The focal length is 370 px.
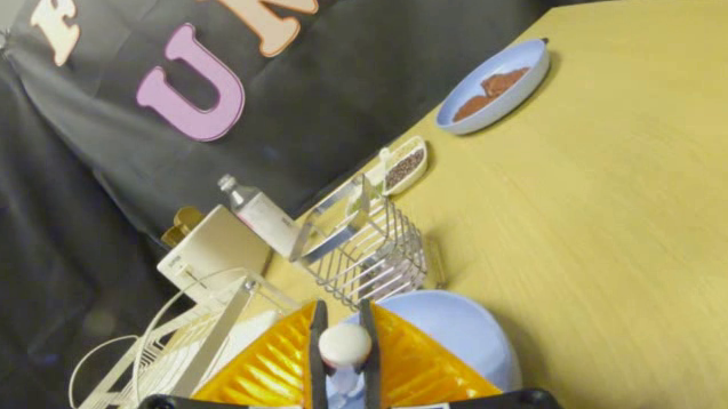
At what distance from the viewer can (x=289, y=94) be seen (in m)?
0.837

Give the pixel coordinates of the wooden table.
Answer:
(669,214)

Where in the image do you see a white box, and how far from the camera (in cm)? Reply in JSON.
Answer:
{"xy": [212, 249], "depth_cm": 59.5}

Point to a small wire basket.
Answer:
[382,261]

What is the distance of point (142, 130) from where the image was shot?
945 mm

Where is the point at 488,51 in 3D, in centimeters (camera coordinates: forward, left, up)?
(70.1, -27.0, 36.2)

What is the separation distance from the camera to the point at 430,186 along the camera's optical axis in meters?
0.450

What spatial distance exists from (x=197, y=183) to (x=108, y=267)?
0.414m

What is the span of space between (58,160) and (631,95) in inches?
53.79

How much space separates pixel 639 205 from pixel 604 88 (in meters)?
0.199

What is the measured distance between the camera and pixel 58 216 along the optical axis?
33.15 inches

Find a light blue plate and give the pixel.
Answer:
[466,338]

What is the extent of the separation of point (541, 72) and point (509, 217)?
0.247 meters

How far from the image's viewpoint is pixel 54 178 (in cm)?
86.4

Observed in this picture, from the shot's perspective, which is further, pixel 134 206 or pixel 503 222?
pixel 134 206

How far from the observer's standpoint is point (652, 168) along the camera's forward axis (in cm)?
20.3

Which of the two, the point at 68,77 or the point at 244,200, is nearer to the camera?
the point at 244,200

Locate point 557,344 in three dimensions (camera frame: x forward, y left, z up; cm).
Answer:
(17.1, -10.4, -9.0)

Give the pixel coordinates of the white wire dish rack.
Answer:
(177, 350)

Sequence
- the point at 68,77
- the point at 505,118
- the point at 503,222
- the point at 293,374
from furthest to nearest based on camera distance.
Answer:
the point at 68,77 > the point at 505,118 > the point at 503,222 > the point at 293,374

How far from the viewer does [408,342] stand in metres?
0.118

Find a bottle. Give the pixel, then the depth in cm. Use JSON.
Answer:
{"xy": [255, 206], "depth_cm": 57.4}

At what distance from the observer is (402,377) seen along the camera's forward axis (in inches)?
3.93
